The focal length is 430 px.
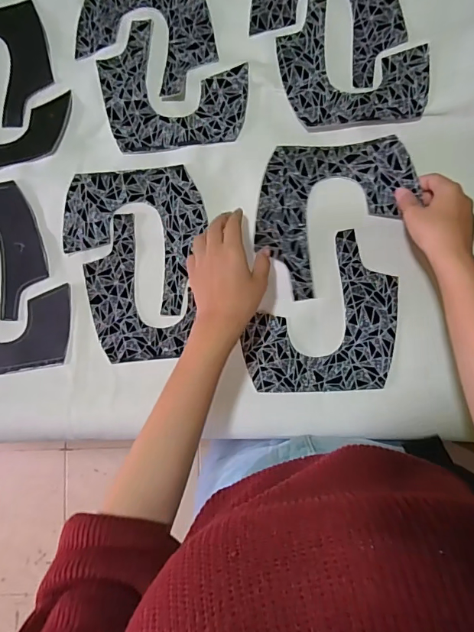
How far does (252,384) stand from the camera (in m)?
0.511

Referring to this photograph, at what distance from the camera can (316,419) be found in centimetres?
49.6

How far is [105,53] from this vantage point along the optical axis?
553 mm

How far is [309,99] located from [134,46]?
0.237 m

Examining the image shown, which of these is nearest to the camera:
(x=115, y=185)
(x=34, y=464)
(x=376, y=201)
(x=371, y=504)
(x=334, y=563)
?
(x=334, y=563)

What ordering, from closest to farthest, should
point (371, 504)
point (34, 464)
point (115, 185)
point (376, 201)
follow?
point (371, 504), point (376, 201), point (115, 185), point (34, 464)

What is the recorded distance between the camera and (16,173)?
21.76 inches

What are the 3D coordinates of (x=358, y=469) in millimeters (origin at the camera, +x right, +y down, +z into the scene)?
(80, 100, 282)

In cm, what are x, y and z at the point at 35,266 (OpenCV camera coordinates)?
(-26.0, -6.6, 56.4)

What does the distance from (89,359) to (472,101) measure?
55.6cm

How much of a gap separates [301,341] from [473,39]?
1.364 ft

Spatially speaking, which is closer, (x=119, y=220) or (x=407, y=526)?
(x=407, y=526)

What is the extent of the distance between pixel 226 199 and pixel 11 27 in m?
0.395

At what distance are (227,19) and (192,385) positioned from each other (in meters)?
0.466

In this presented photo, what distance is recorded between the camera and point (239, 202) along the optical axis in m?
0.517

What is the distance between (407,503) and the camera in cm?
22.2

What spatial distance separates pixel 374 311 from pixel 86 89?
1.513 ft

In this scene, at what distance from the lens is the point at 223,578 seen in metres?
0.205

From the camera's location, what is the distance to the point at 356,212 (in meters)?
0.497

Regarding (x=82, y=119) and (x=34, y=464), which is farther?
(x=34, y=464)

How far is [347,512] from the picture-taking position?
0.223 m

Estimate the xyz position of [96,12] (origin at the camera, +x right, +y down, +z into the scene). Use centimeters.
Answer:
(-18.5, -40.4, 56.3)
